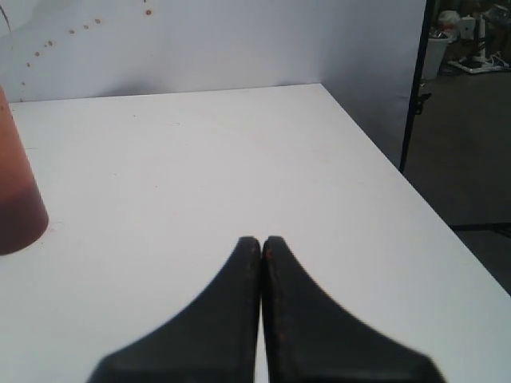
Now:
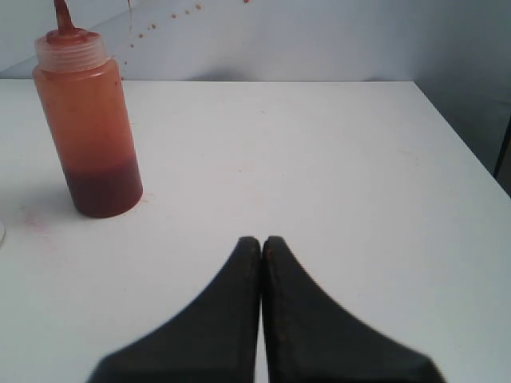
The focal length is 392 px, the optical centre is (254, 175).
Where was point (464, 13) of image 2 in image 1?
[357, 18]
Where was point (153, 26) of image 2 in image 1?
[50, 43]
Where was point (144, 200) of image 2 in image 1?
[51, 230]
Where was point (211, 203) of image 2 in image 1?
[127, 223]
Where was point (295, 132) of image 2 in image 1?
[211, 141]
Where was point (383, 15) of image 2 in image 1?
[284, 22]
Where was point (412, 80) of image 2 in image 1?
[319, 82]
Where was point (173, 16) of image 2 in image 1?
[71, 31]
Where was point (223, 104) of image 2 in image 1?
[136, 119]
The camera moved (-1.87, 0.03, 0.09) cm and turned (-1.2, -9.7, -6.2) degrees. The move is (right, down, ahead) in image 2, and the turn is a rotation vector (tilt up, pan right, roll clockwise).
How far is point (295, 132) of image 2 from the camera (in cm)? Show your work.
In image 1: (211, 141)
Lens distortion: small
Without the rotation = (211, 141) rotated by (1.2, 9.7, 6.2) degrees = (282, 132)
Parallax in x = 282 - 295 = -13 px
Pixels from centre = 282 - 254 = 28 px
Depth = (focal length * move right - pixels from centre * move ahead) / parallax = (392 * (-1.87) - 28 * 0.09) / (-13) = (-733.04 - 2.52) / (-13) = -735.56 / (-13) = 56.6 cm
